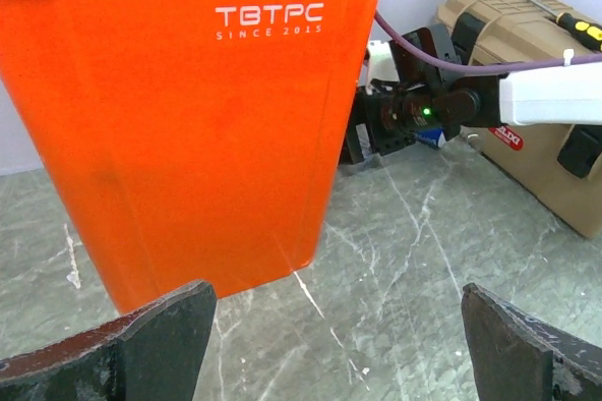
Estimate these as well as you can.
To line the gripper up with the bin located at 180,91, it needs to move 0.113 meters to the left.
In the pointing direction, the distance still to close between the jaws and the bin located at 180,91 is 0.181 meters.
